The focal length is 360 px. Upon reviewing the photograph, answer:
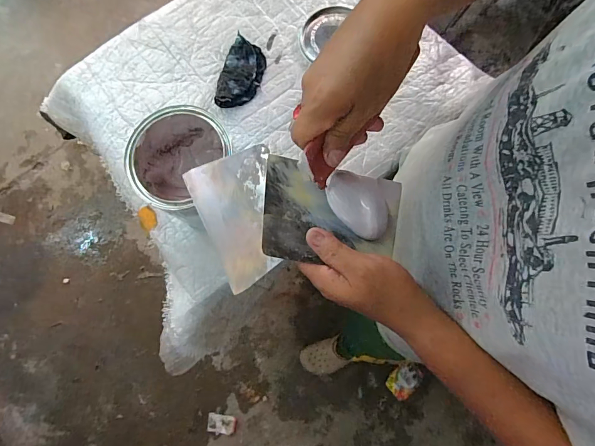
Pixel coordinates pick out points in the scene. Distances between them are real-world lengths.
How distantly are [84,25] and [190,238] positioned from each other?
1597mm

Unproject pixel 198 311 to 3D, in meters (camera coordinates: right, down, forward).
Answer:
(-0.198, 0.177, 0.719)

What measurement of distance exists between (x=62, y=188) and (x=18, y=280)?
42.4 cm

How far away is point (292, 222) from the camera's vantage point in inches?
13.36

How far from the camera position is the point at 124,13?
1734mm

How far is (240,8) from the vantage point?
82.2cm

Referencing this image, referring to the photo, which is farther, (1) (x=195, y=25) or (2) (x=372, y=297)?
(1) (x=195, y=25)

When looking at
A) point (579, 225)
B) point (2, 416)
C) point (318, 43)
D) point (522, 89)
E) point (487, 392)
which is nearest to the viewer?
point (579, 225)

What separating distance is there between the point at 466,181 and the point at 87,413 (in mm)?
1622

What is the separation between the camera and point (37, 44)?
67.94 inches

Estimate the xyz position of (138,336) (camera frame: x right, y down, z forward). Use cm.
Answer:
(-63.1, 44.9, 142.3)

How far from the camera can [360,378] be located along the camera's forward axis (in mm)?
1396

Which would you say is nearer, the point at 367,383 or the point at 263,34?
the point at 263,34

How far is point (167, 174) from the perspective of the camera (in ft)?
2.07

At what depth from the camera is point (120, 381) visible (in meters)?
1.41

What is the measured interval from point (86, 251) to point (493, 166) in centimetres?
158.9

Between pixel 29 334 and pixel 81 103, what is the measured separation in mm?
1142

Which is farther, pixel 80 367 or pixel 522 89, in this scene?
pixel 80 367

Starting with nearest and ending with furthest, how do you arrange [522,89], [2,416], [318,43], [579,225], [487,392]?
[579,225]
[522,89]
[487,392]
[318,43]
[2,416]

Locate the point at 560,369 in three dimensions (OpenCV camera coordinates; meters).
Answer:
(0.174, 0.098, 0.249)

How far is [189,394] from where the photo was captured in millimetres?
1365

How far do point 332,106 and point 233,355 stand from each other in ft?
4.22

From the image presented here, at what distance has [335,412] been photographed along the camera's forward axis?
1371mm
